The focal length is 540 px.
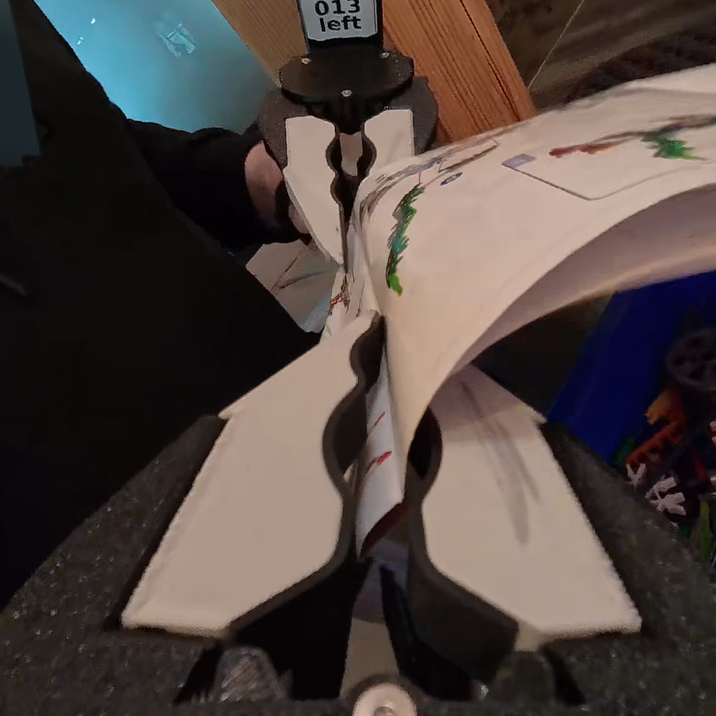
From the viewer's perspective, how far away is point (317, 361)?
112 millimetres

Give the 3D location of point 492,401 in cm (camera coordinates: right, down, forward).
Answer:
(2.6, 0.9, 9.9)

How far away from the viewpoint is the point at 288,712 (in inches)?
2.01

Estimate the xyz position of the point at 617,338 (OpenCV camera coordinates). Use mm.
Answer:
(125, -8, 248)

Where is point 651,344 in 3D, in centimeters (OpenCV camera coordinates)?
(15.0, -0.6, 26.3)

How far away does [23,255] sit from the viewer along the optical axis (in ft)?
0.840

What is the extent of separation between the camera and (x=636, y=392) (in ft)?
0.854

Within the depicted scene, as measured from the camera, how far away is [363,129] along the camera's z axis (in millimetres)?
273

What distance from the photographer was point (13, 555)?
0.223 m

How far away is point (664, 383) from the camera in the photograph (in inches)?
10.37

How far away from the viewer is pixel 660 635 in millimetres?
60

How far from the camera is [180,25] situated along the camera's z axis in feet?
9.655
